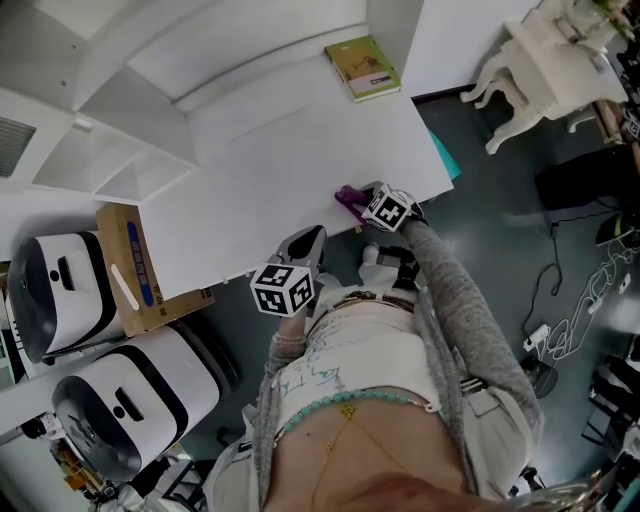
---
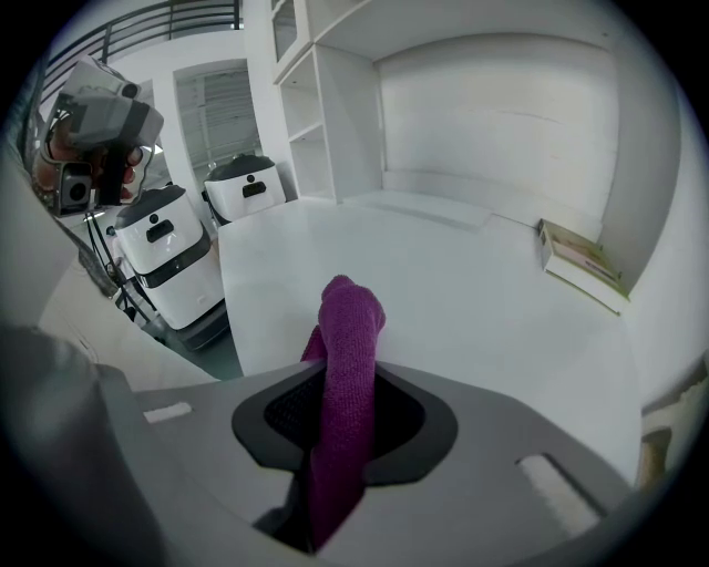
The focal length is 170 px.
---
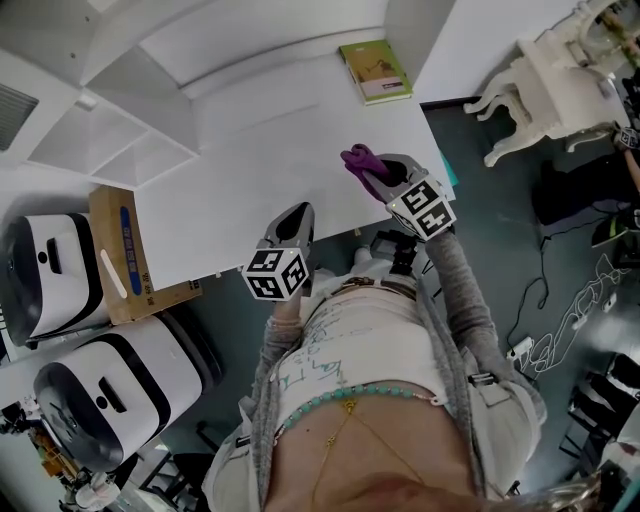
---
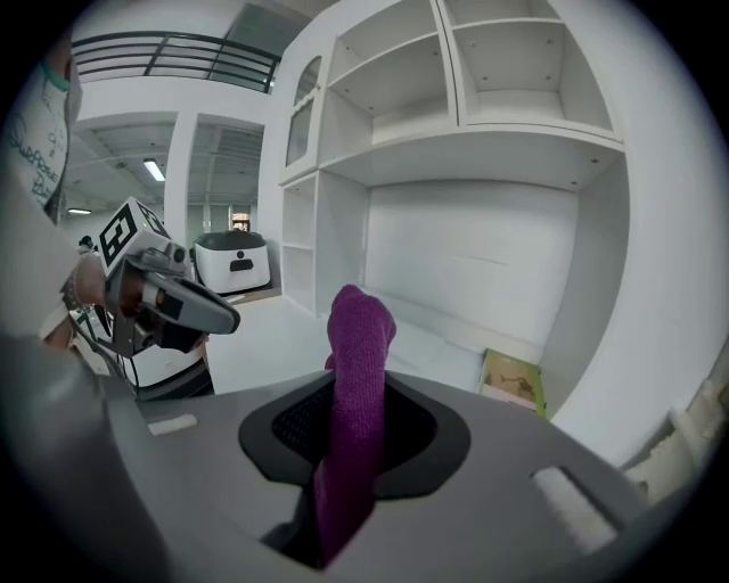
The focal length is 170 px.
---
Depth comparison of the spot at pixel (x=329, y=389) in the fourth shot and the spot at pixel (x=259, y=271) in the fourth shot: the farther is the spot at pixel (x=259, y=271) in the fourth shot.
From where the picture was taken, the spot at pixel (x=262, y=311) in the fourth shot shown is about 62 centimetres away.
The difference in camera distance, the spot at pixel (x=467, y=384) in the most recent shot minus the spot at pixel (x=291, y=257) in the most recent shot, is -41 centimetres.
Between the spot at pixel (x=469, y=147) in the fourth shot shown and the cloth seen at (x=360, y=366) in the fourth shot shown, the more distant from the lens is the spot at pixel (x=469, y=147) in the fourth shot shown.
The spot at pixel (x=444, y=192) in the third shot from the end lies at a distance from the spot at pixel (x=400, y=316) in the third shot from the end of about 48 centimetres.
